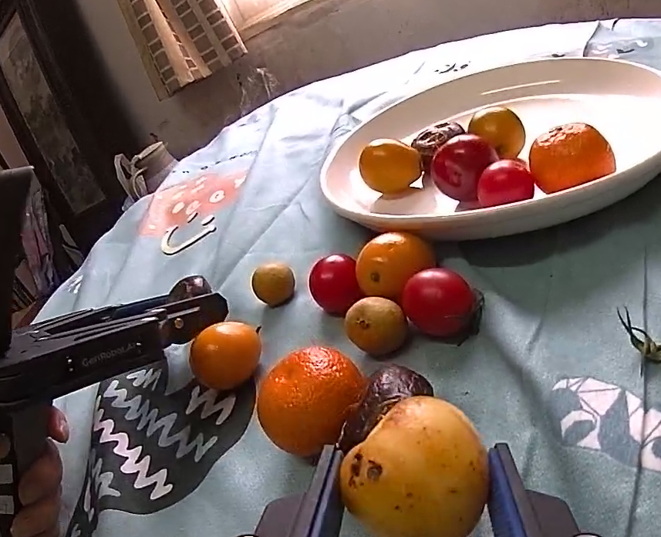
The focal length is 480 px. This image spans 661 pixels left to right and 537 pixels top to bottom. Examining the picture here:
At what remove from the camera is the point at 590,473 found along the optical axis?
0.117 meters

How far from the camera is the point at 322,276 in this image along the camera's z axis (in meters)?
0.250

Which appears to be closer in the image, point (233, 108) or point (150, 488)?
point (150, 488)

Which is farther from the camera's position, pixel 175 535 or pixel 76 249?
pixel 76 249

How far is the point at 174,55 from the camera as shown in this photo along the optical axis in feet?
3.794

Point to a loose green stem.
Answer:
[656, 353]

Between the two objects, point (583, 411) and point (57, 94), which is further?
point (57, 94)

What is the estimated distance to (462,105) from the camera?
0.385 m

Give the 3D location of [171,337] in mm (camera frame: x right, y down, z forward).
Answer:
(-77, 31, 218)

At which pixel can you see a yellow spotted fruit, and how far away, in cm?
(415, 472), 9.3 cm

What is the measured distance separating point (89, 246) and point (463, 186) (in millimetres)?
2064

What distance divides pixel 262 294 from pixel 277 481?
0.418 feet

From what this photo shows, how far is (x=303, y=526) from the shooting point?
8.1cm

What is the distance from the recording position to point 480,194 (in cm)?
24.0

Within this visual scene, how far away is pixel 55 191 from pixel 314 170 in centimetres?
186.5

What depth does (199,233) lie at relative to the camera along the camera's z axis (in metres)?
0.445

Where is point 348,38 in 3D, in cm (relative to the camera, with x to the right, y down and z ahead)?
(2.3, -61.9, 117.6)

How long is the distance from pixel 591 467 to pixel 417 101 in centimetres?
35.0

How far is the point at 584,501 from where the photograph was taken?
0.112 meters
